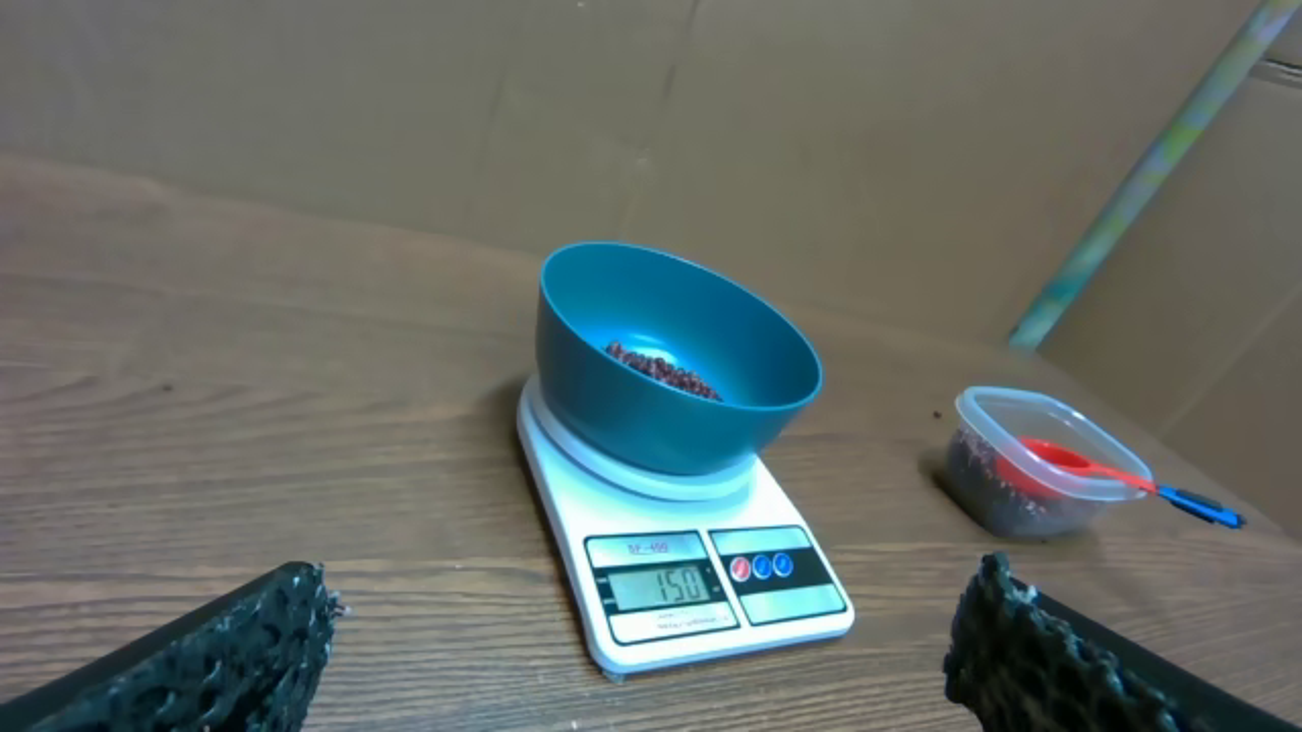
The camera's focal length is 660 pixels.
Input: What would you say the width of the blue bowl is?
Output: 135mm
